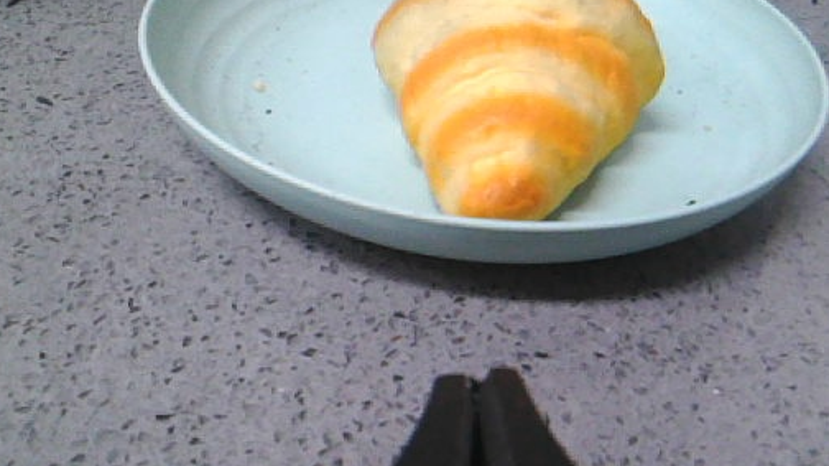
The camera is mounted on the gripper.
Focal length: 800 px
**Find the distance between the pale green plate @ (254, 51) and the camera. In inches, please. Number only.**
10.5

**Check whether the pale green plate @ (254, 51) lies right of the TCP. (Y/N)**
N.

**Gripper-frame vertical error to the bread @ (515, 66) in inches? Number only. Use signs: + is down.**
-1.3

